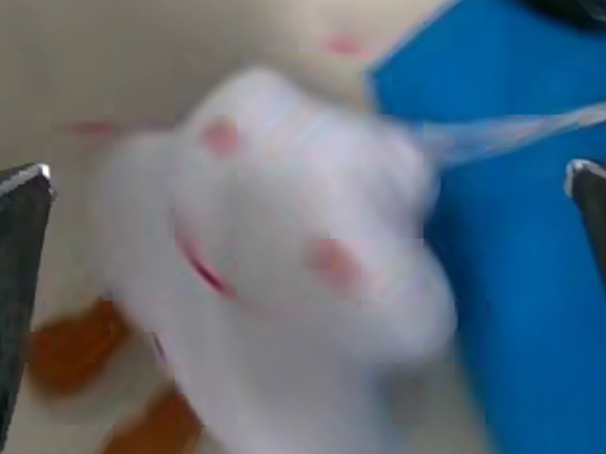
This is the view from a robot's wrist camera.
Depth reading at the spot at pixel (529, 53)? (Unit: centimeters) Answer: Its depth is about 16.4 cm.
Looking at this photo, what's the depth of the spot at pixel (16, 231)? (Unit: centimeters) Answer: 8.7 cm.
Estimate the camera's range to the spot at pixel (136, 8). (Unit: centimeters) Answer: 23.2 cm, roughly.
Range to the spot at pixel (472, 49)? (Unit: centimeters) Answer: I'd say 17.7 cm.
